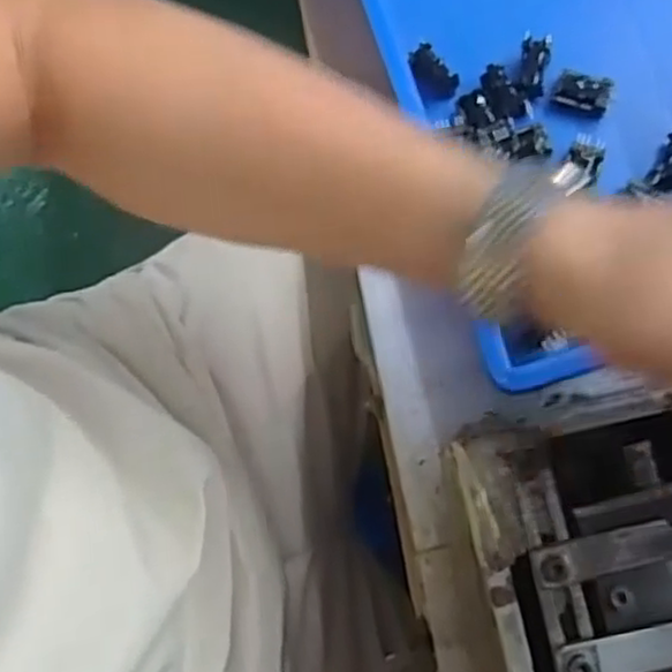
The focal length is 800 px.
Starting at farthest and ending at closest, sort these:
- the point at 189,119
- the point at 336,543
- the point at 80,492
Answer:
1. the point at 336,543
2. the point at 80,492
3. the point at 189,119

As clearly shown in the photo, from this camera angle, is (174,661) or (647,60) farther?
(647,60)

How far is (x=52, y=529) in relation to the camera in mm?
345

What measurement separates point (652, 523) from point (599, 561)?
0.081 ft

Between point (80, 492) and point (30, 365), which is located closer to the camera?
point (80, 492)

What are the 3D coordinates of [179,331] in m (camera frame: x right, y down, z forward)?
(-0.090, -0.005, 0.484)

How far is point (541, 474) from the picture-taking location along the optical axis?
1.030ft

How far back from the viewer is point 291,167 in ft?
0.932

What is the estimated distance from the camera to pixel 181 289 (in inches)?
19.63

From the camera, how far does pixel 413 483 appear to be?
40.3 centimetres

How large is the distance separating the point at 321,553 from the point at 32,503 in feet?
0.719

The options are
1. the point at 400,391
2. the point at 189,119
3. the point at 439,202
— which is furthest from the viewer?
the point at 400,391

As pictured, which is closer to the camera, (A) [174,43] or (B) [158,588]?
(A) [174,43]

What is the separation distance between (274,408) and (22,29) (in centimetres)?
25.0

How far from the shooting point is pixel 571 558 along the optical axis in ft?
0.995

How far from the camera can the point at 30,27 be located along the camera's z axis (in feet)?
0.988

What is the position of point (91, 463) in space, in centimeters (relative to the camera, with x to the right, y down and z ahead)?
(-10.6, 5.4, 37.8)

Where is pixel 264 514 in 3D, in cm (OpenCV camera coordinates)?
(-3.9, 10.0, 48.2)

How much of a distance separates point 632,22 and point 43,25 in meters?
0.327

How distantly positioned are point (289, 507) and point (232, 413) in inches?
2.64

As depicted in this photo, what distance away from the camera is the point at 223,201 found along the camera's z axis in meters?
0.322

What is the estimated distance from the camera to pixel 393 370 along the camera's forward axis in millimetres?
416

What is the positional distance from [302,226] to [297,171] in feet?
0.085
